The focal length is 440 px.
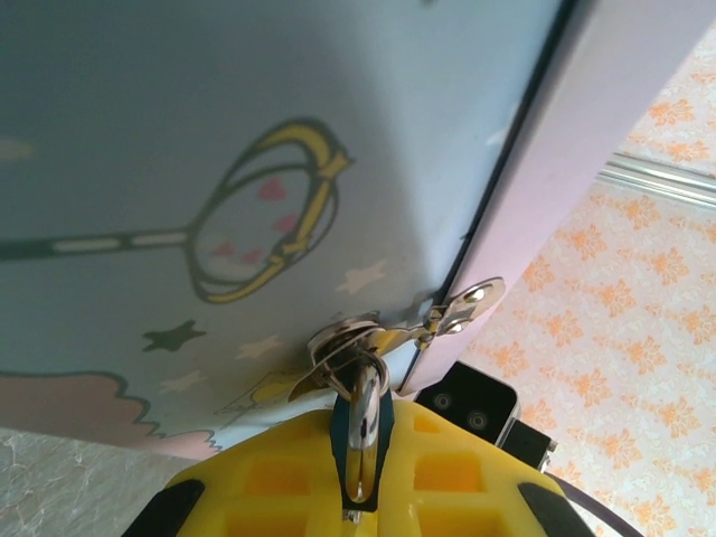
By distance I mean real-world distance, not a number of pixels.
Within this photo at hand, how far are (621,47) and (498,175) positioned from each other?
2.1cm

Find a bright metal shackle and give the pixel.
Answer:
(360, 392)

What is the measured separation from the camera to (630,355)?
656mm

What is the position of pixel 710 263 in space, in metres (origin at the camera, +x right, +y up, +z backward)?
(0.546, 0.009, -0.663)

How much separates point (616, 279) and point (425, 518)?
73.7 cm

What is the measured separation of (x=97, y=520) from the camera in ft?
0.77

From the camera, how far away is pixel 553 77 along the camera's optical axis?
0.05 m

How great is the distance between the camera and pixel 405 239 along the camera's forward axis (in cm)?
6.7

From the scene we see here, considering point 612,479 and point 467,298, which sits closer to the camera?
point 467,298

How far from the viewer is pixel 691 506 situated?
61.3 centimetres

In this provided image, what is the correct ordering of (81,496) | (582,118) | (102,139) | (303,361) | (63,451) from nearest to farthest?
(102,139), (582,118), (303,361), (63,451), (81,496)

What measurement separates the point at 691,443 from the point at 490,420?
63.0 centimetres

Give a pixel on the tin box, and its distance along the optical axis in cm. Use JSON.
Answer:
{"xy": [224, 134], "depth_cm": 4.0}

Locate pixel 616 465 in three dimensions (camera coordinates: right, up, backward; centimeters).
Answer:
(38.5, -28.6, -63.4)

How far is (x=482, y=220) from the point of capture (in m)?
0.07

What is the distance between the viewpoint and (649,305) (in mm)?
665

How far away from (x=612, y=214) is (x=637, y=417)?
1.018 ft

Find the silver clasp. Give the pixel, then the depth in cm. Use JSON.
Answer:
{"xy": [348, 340], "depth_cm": 8.1}

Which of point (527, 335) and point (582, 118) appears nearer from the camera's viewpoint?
point (582, 118)

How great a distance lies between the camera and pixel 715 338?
645 millimetres
